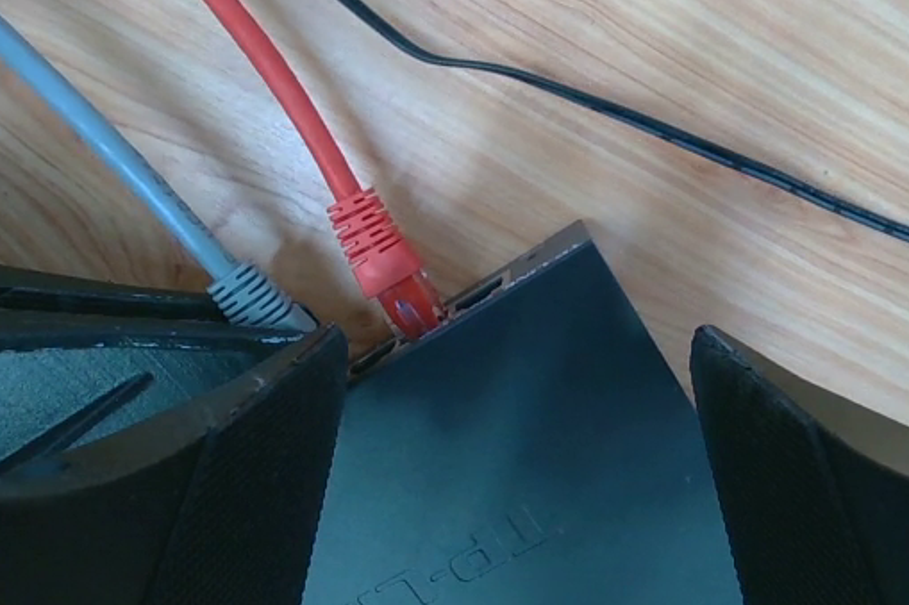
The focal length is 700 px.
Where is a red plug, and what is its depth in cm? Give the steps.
Location: (384, 263)
Edge pixels: (352, 197), (421, 334)
Span in pixels = √((421 − 352)² + (334 − 197)²) = 153 px
Real span ≈ 3.3 cm
Depth = focal length × real span / span in pixels = 700 × 3.3 / 153 = 15.1 cm
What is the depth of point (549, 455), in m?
0.15
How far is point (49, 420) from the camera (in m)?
0.13
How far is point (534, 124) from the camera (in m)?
0.16
